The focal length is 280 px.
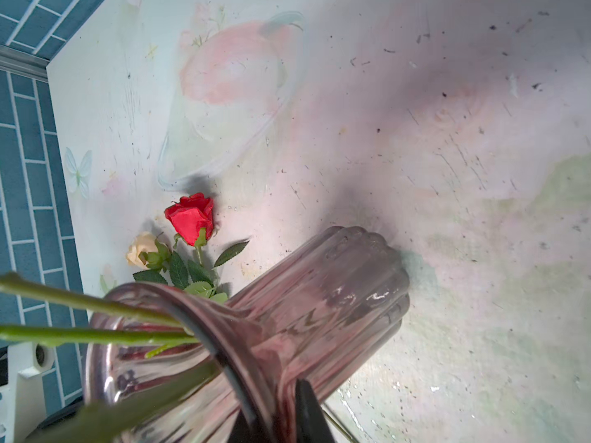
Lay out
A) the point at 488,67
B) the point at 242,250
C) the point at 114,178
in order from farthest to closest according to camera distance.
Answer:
the point at 114,178 → the point at 242,250 → the point at 488,67

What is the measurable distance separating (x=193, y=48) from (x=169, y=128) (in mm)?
101

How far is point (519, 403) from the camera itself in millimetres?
219

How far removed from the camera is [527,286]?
0.214m

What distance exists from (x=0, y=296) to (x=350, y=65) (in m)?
0.689

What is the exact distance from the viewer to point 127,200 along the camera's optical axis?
0.449 metres

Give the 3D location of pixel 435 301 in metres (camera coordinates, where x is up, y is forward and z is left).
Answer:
(-0.064, 0.242, -0.118)

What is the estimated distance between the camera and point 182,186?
38.3 cm

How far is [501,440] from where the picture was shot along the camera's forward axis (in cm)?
22.6

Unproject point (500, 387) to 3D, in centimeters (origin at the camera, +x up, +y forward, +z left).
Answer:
(-12.2, 22.4, -16.0)

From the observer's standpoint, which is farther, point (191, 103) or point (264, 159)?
point (191, 103)

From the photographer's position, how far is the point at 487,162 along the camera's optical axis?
0.221 m

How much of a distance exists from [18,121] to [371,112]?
702 mm

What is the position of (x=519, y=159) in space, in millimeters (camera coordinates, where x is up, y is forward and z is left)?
(41, 213, -159)

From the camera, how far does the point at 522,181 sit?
21.3 cm

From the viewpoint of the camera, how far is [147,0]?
392 mm

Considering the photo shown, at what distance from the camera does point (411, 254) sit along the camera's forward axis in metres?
0.249

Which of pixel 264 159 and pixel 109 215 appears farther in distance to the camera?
pixel 109 215

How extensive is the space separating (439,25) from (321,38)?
0.327ft

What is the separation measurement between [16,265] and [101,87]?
1.204 feet

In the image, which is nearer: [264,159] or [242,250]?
[264,159]

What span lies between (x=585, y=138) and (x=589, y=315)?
111mm

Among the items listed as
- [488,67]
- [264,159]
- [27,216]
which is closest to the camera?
[488,67]
